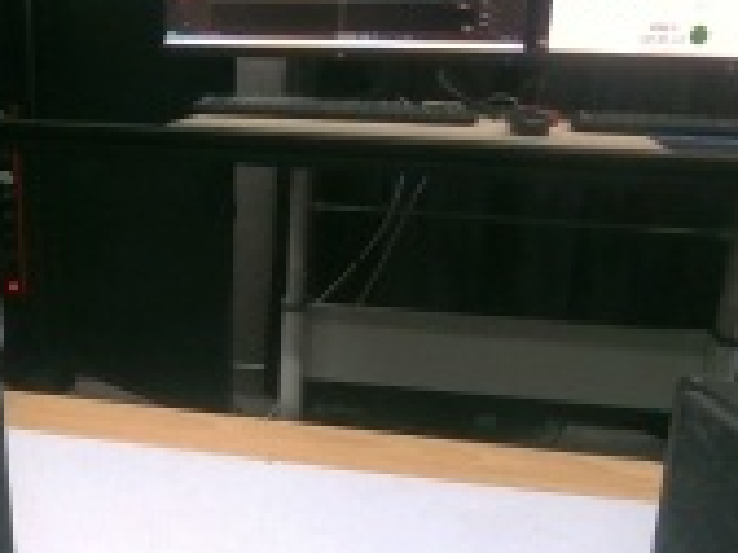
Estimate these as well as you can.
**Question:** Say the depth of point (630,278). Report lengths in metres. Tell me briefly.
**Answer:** Relative to the camera, point (630,278) sits at a depth of 2.03 meters.

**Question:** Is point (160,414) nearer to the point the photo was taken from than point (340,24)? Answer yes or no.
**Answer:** Yes

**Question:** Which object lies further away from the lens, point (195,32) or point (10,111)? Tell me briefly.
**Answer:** Of point (195,32) and point (10,111), the one sitting further away is point (10,111).

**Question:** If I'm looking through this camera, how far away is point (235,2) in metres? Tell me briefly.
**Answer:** The estimated depth of point (235,2) from the camera is 1.68 meters.

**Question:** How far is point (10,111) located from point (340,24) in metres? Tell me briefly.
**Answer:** Measured point to point, point (10,111) and point (340,24) are 0.87 meters apart.

